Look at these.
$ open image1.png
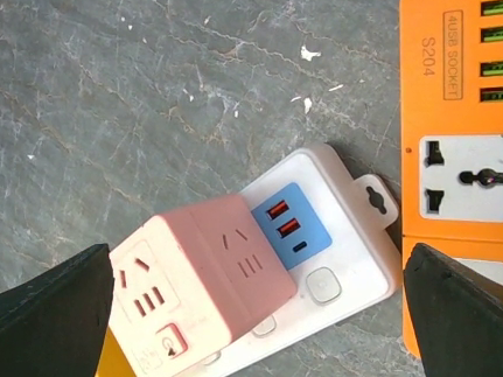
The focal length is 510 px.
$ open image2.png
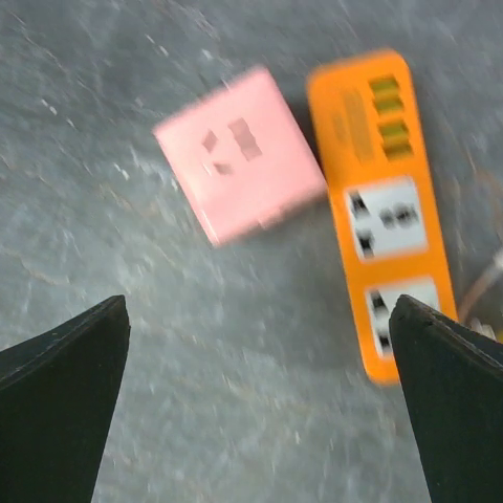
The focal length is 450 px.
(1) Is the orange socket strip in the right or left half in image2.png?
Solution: Right.
